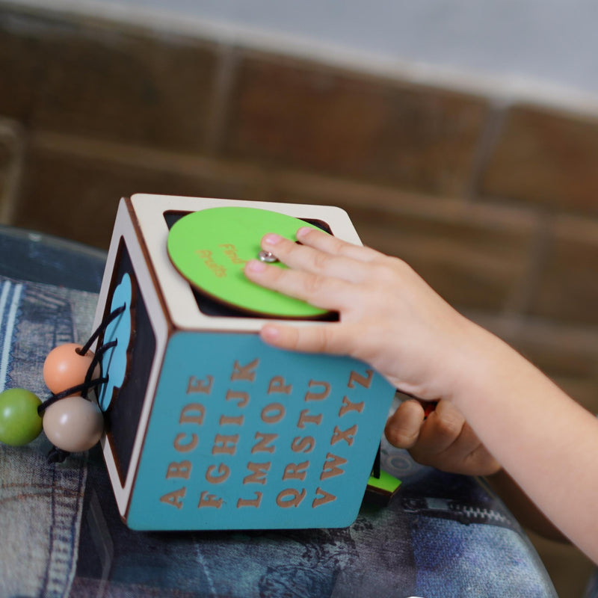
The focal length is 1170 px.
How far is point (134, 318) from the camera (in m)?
0.520
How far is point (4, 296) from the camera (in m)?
0.630
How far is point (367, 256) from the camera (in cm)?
52.5
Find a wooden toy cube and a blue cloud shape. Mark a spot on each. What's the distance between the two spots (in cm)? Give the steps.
Wooden toy cube: at (223, 396), depth: about 48.7 cm
Blue cloud shape: at (122, 345), depth: about 53.0 cm
Difference in the image plane: about 5.2 cm
Depth difference = 53.0 - 48.7 = 4.3 cm
Distance = sqrt(difference in the image plane^2 + depth difference^2) = sqrt(5.2^2 + 4.3^2) = 6.7 cm
